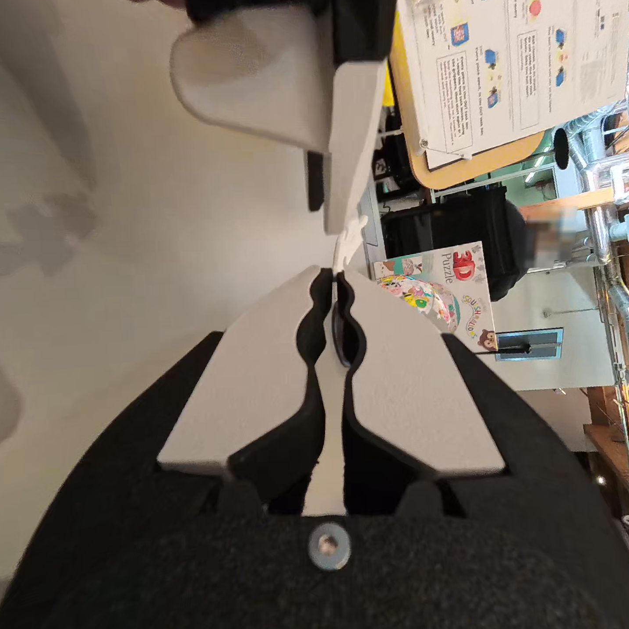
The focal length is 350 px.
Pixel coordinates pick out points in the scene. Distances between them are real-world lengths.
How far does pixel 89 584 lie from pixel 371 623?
0.04 metres

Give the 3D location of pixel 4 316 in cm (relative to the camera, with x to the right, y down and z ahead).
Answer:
(-11.4, 0.0, 13.8)

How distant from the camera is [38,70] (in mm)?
159

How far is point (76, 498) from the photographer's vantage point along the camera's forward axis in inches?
2.40

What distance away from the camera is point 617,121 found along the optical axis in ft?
14.95

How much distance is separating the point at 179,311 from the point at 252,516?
17.6cm

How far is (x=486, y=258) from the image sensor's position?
1.75 meters

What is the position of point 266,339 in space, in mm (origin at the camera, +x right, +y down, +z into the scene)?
(-12, 6, 92)

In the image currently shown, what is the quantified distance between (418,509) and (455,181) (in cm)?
58.7

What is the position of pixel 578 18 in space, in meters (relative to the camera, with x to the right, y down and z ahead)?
(0.403, -0.451, 0.496)

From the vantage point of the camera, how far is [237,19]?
93 mm

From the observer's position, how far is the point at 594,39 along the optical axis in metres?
0.52

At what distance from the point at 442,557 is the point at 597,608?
0.02 m

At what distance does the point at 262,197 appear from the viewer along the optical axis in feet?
1.05

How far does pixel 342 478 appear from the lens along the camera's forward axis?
0.40m

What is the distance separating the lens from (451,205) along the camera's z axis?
6.025 ft

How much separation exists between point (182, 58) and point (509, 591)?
0.434 feet

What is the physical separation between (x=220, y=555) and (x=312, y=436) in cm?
3.0
